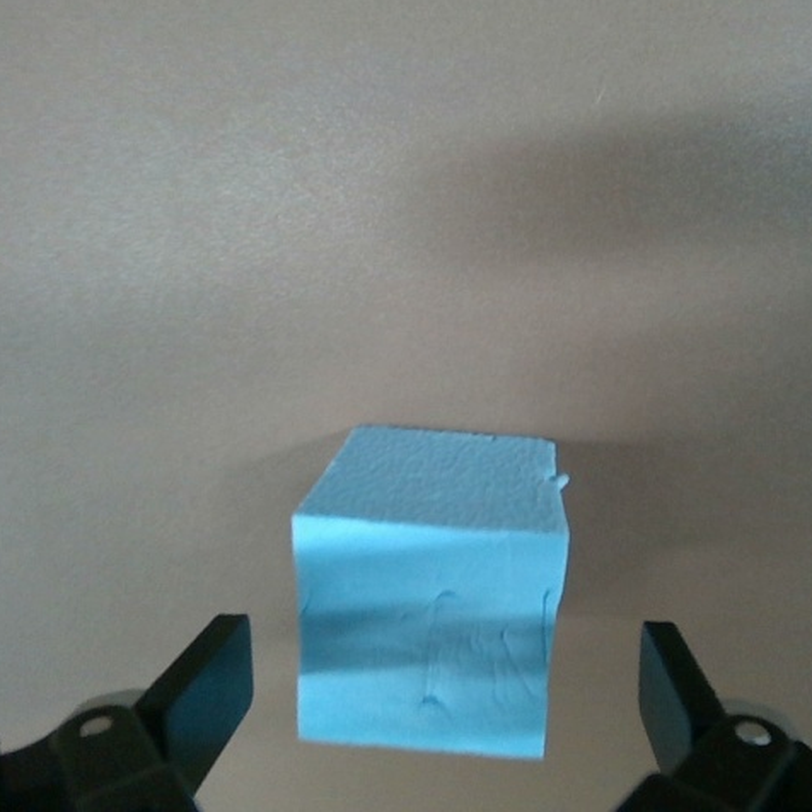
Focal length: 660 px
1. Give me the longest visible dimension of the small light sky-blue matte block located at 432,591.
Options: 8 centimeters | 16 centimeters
8 centimeters
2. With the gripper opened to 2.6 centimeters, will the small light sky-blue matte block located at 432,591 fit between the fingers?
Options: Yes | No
No
